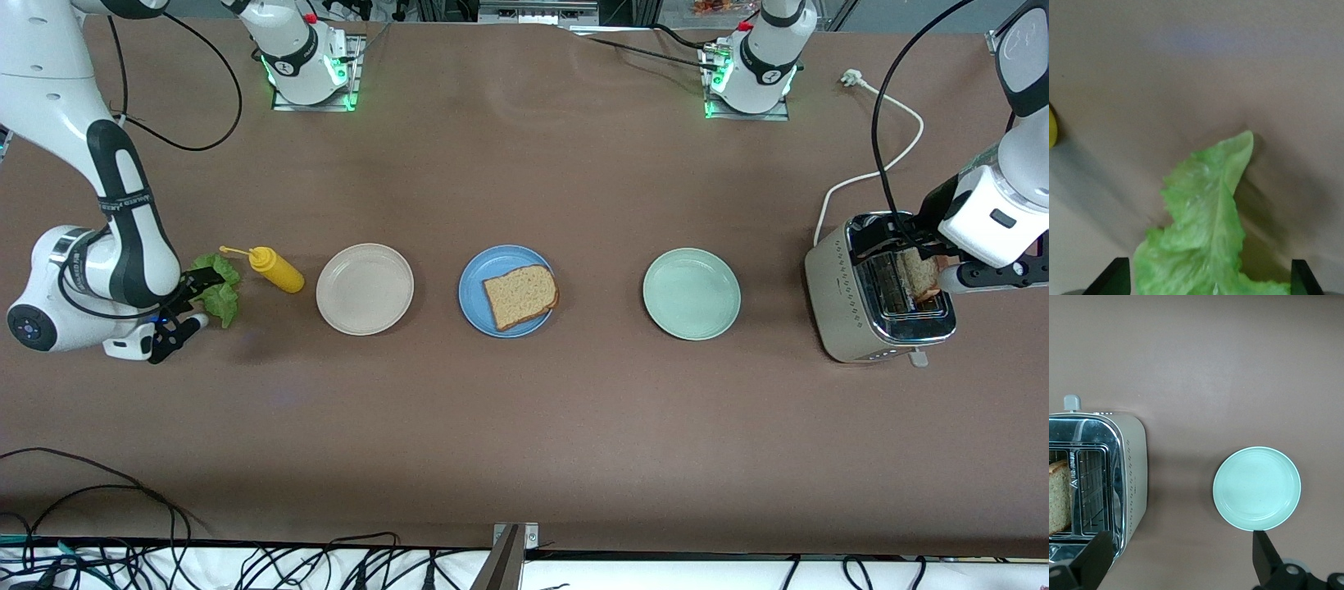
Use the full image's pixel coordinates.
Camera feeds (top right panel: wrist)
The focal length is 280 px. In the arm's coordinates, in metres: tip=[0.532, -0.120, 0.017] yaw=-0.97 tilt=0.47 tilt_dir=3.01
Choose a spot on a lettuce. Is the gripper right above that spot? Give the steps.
Lettuce: pixel (1209, 229)
Where the gripper would land: (1213, 265)
Offset right in the image: about -0.004 m
Offset up in the image: about 0.023 m
Image right, in the arm's axes = (cos(yaw), sin(yaw)) = (cos(-0.97), sin(-0.97)) = (0.565, -0.825)
Image up, in the arm's axes = (-sin(yaw), cos(yaw)) = (0.825, 0.565)
Move = offset right * image right + offset up * image up = -0.004 * (0.565, -0.825) + 0.023 * (0.825, 0.565) = (0.017, 0.016) m
New position = tip + move = (0.532, -0.120) + (0.017, 0.016) = (0.549, -0.104) m
Distance to move = sqrt(0.017^2 + 0.016^2) = 0.023 m
Lined up (within 0.02 m)? 0.023 >= 0.02, so no
